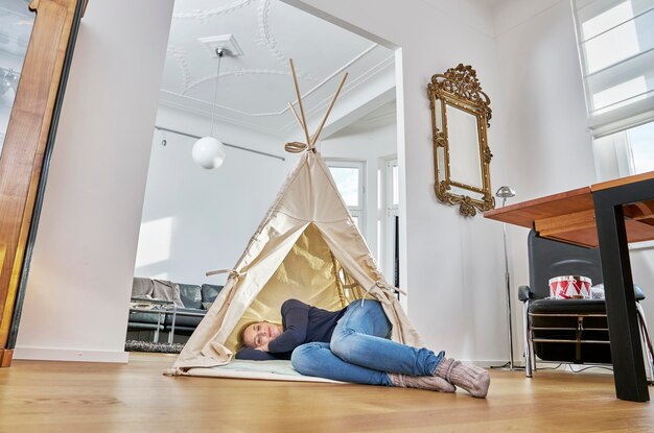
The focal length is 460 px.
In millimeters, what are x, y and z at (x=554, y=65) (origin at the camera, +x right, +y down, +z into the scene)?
(1807, -1205, 3668)

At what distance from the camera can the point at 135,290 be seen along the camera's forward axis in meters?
4.72

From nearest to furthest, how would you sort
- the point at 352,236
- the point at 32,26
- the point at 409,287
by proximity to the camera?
the point at 32,26
the point at 352,236
the point at 409,287

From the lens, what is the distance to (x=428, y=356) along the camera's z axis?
1.37 m

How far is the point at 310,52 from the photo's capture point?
4637mm

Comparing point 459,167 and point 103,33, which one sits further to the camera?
point 459,167

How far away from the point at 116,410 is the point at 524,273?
3.32 metres

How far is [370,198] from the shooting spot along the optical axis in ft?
19.8

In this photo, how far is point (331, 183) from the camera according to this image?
253cm

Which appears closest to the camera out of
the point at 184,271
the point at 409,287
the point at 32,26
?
the point at 32,26

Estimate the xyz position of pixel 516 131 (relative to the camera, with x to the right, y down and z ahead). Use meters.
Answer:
(1.59, -0.71, 3.86)

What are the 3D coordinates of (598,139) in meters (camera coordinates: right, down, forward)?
(1.96, -0.56, 3.33)

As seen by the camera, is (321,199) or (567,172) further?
(567,172)

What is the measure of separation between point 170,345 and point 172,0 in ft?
8.14

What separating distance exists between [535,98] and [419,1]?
1229 mm

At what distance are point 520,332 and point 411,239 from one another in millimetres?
1194

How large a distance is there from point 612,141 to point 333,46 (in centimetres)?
258

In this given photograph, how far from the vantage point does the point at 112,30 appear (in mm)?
2408

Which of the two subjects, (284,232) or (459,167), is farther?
(459,167)

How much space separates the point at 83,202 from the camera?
2184 mm

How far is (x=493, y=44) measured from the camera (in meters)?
4.20

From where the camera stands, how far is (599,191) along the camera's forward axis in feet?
4.93

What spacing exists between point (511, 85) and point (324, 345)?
3221 millimetres
